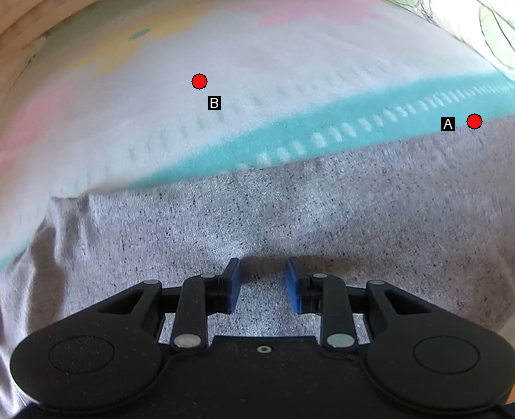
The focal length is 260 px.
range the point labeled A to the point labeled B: 0.283 metres.
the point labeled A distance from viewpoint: 0.179 metres.
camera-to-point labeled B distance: 0.246 metres.
